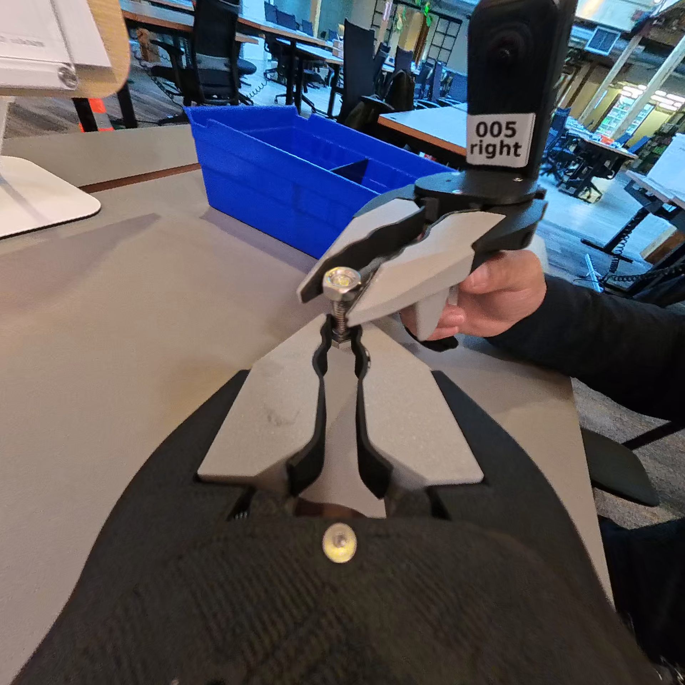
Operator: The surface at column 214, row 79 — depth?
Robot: 232.4 cm.
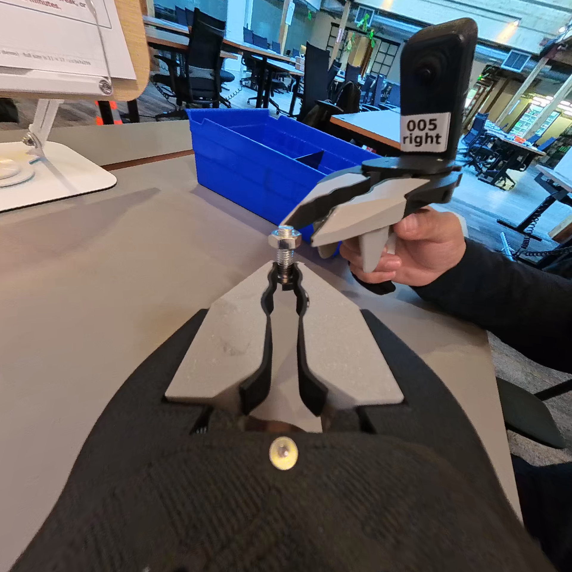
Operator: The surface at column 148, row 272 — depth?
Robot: 24.8 cm.
